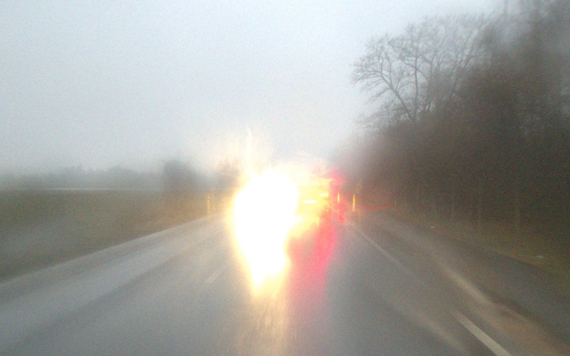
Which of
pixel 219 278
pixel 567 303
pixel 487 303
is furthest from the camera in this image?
pixel 219 278

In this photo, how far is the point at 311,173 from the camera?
23939mm

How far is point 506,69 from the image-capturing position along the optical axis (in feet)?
61.5

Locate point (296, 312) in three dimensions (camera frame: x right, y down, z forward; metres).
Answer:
(0.14, 1.48, 7.10)

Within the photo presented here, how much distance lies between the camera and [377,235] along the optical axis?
63.8 feet

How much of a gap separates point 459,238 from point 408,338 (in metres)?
14.9

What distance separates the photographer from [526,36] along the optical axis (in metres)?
19.4

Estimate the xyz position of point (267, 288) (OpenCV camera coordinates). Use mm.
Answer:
(-257, 1569, 9226)

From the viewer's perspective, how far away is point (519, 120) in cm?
1867

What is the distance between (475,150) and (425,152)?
9.75 meters

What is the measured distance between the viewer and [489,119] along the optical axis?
2063cm

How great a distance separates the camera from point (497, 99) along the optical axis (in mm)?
19731

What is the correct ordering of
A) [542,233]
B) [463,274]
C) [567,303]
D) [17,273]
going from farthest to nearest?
[542,233]
[17,273]
[463,274]
[567,303]

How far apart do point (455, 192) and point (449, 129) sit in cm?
992

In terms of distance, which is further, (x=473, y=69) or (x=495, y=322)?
(x=473, y=69)

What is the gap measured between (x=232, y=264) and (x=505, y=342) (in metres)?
6.86

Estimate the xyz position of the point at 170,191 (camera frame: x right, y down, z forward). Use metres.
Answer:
(-8.58, 0.94, 47.12)

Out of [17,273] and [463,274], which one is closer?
[463,274]

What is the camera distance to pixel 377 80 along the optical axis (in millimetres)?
39869

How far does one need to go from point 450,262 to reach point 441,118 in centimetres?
1435

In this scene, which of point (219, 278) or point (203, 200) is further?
point (203, 200)

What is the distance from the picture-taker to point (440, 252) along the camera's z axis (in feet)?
44.1

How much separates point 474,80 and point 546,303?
15854 mm
